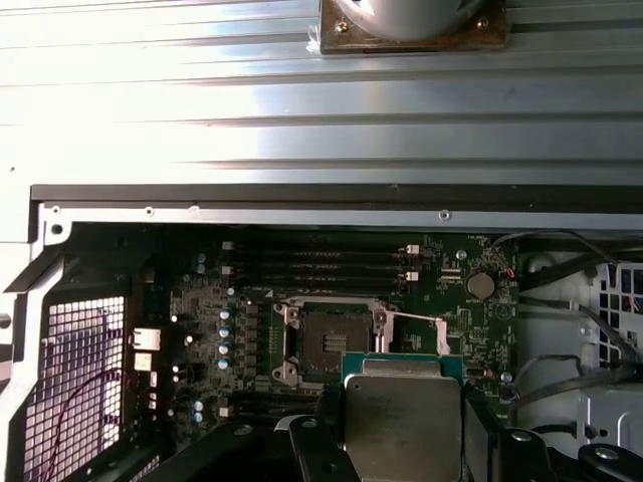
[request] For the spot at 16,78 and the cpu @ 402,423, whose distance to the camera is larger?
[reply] the spot at 16,78
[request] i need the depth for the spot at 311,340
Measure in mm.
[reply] 325 mm
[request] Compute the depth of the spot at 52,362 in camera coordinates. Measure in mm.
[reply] 239 mm
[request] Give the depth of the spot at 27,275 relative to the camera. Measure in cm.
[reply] 20.6 cm
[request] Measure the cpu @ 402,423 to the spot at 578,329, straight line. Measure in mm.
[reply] 246 mm
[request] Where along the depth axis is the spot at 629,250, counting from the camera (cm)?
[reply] 28.6 cm
